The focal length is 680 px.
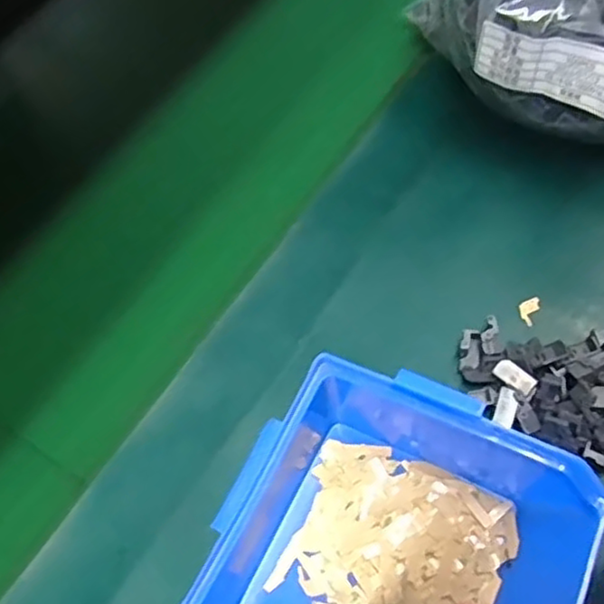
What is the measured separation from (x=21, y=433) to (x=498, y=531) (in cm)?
25.1

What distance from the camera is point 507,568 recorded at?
0.29 meters

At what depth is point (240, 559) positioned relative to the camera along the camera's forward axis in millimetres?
308

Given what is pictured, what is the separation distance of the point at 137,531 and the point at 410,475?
12.9 cm

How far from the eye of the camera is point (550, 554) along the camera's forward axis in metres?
0.29

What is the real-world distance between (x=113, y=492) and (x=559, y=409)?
0.21 metres

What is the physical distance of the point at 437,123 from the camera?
1.377 ft

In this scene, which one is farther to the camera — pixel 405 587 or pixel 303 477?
pixel 303 477

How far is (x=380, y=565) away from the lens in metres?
0.30

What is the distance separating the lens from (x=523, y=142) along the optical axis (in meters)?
0.41

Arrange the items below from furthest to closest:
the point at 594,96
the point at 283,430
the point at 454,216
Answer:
the point at 454,216 → the point at 594,96 → the point at 283,430

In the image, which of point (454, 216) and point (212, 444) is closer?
point (212, 444)

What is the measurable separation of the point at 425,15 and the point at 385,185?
141mm

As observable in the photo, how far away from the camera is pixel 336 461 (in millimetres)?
326

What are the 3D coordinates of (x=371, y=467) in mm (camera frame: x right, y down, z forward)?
(33, 79, 322)

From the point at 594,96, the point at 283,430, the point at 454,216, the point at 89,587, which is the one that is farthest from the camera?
the point at 454,216

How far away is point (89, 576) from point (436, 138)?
11.87 inches

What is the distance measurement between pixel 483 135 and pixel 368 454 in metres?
0.21

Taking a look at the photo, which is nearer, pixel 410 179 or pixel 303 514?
pixel 303 514

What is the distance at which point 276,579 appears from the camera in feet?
0.99

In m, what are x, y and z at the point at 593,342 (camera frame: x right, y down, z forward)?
(0.149, 0.021, 0.339)

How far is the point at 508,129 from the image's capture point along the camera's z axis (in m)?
0.41

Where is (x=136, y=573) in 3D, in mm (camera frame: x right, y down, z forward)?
(-75, 124, 309)
